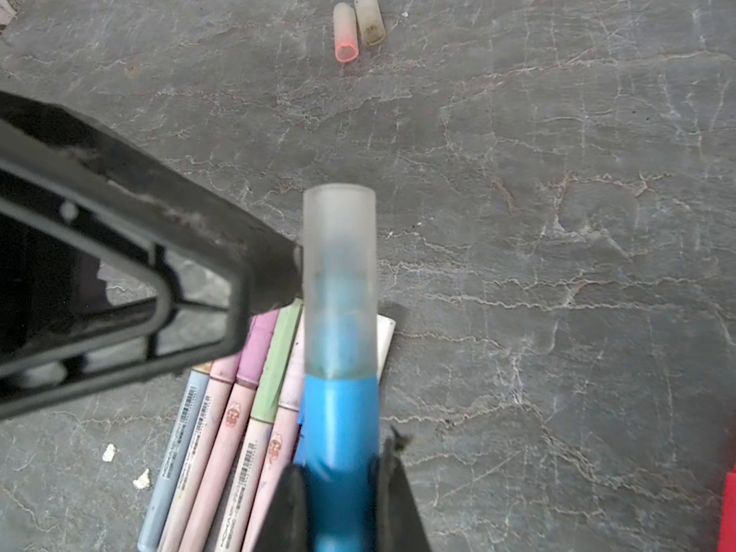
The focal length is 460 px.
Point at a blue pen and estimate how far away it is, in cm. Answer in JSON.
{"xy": [342, 443], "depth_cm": 8.5}
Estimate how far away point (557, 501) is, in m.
0.176
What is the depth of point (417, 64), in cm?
28.8
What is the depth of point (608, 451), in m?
0.176
